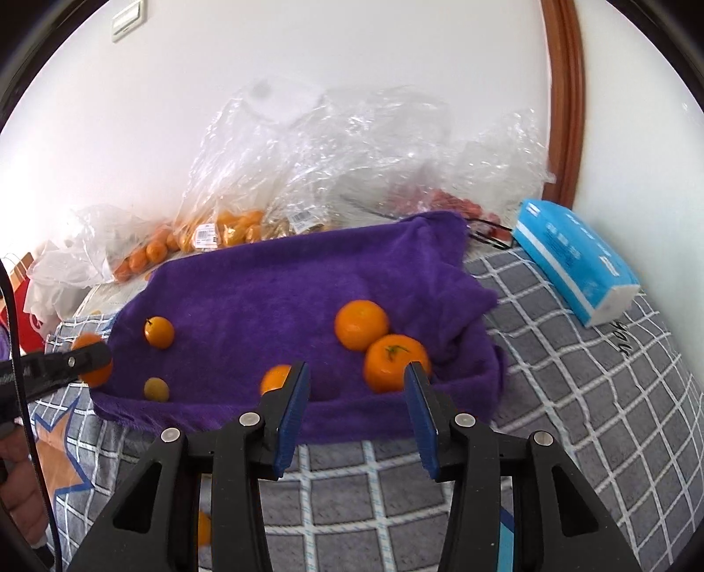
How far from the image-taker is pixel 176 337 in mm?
231

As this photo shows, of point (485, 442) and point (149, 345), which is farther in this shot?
point (149, 345)

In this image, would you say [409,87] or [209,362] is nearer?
[209,362]

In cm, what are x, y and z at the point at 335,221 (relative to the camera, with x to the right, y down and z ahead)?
(-2.6, -9.7, 32.8)

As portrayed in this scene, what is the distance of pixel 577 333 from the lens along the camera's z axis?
18.4cm

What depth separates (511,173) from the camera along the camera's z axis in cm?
33.1

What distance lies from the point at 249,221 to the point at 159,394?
26.6cm

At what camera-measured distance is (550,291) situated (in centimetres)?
21.8

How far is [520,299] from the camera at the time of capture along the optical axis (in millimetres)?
228

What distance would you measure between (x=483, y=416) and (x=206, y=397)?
0.657 feet

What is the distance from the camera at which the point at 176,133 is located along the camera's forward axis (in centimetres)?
32.4

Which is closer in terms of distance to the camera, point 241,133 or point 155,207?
point 241,133

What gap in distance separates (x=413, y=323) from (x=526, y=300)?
11.7 centimetres

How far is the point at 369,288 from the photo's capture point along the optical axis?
255 mm

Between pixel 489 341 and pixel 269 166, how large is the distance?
35.3cm

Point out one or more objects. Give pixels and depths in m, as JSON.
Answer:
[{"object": "blue tissue pack", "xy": [577, 260], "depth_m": 0.192}]

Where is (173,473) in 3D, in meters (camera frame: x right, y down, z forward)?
(-0.048, 0.045, 0.047)

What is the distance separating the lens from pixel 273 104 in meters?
0.33
